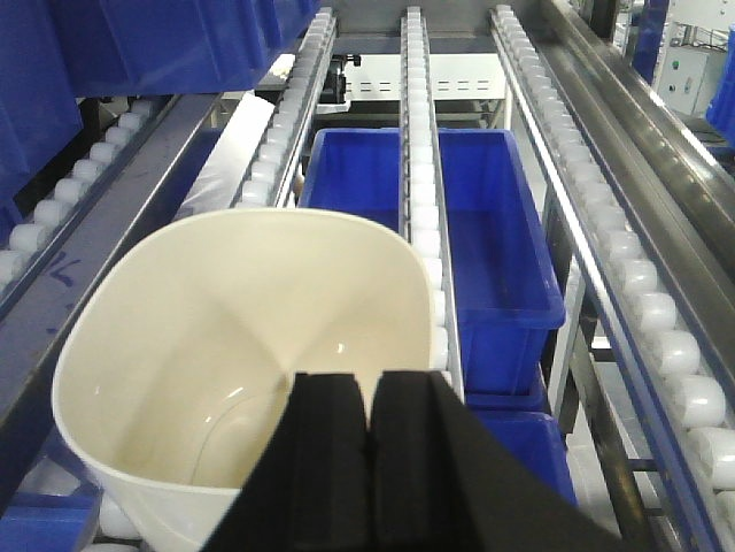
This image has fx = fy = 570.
In this image, the spot at <687, 280> is behind the white bin at <231, 334> by roughly 11.6 centimeters.
Ranking the spot at <210, 281> and the roller lanes at <419, 173> by depth, the farther comes out as the roller lanes at <419, 173>.
In the depth comparison of the spot at <219, 322> and the spot at <417, 221>, the closer one is the spot at <219, 322>.
The spot at <643, 332> has a depth from the camera of 37.2 centimeters.
The depth at the spot at <300, 390> is 10.1 centimeters.
Measured from the camera, the spot at <579, 129> is 62.9 centimeters away.
